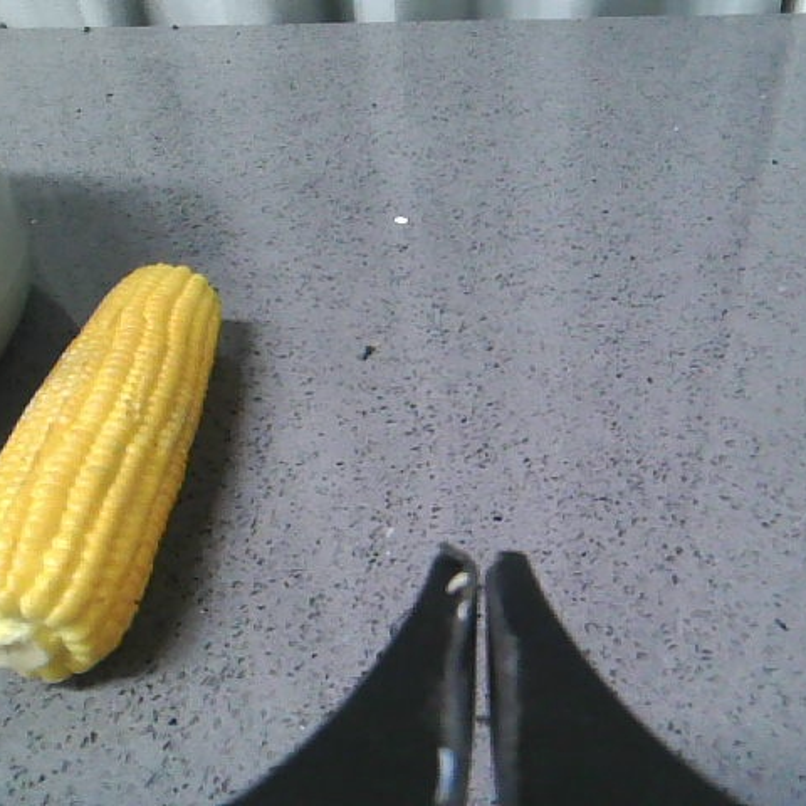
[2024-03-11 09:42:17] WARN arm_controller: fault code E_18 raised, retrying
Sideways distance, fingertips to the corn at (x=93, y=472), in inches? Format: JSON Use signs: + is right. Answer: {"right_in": -4.3}
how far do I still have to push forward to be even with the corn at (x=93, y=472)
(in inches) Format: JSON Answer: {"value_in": 4.4}
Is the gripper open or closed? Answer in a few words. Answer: Closed, or very nearly so.
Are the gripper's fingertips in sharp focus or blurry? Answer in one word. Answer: Blurry
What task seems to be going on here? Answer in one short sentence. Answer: The gripper may be about to pick up the ear of corn, though it isn't touching it yet.
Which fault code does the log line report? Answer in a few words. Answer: Fault code E_18
